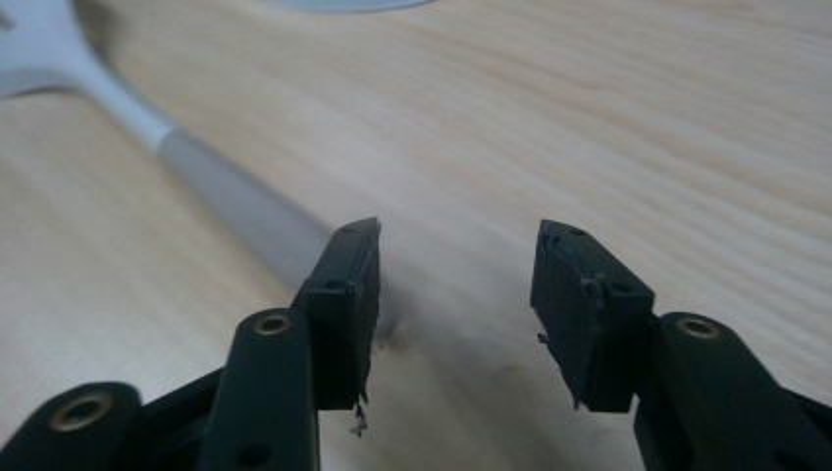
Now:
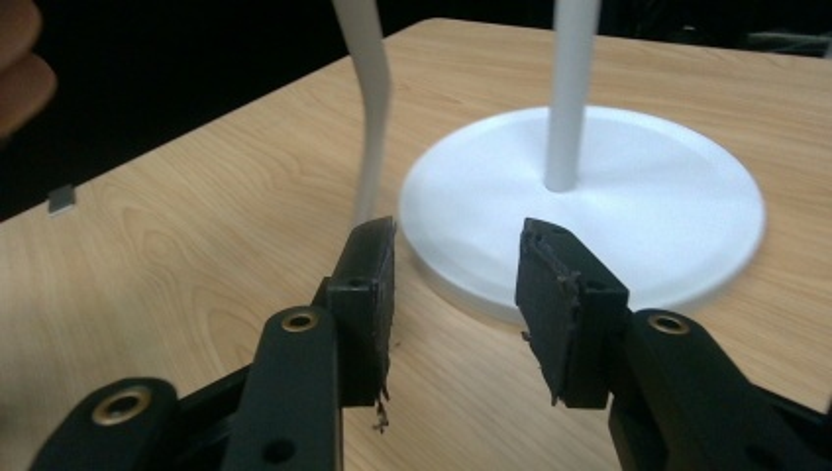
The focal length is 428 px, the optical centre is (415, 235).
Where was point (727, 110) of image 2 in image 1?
out of view
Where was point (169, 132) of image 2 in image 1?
out of view
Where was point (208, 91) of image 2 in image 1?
out of view
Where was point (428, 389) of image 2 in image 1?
[229, 58]
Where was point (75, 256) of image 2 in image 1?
out of view
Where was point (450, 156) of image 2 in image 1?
out of view
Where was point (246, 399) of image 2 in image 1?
on the gripper
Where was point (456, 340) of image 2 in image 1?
[259, 24]
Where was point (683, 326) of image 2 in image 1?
on the gripper
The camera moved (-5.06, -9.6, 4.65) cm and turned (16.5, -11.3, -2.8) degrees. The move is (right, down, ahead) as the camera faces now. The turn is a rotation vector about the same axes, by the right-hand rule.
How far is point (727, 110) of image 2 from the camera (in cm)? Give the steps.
In image 1: out of view, so can't triangulate
Estimated depth ≈ 32.0 cm
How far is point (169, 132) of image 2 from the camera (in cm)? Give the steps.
In image 1: out of view, so can't triangulate
Estimated depth ≈ 58.4 cm
